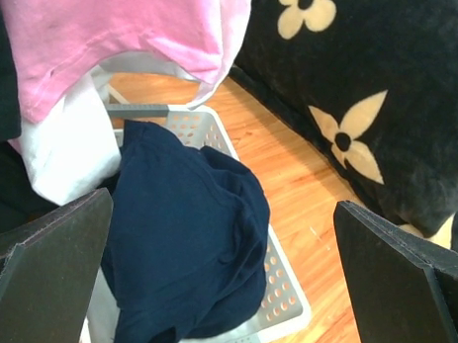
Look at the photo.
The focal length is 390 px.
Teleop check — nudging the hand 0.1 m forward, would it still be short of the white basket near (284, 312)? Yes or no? No.
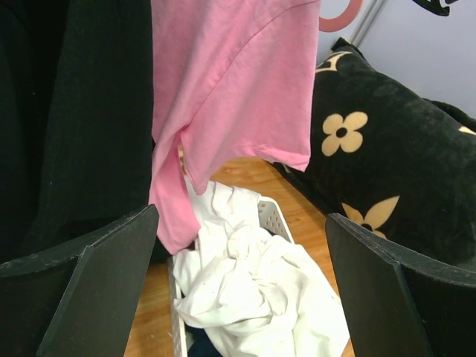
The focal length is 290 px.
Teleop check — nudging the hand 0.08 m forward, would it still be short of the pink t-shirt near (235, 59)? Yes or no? Yes.
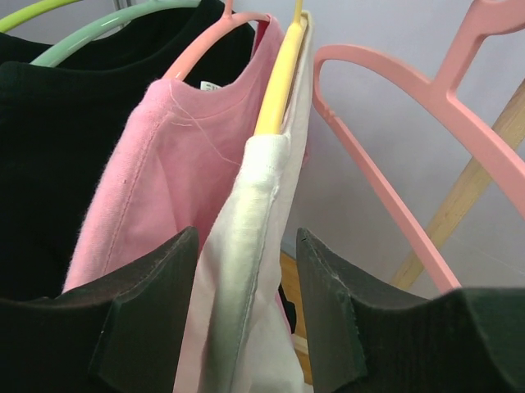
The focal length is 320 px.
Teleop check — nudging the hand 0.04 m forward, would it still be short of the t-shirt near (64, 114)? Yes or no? Yes.
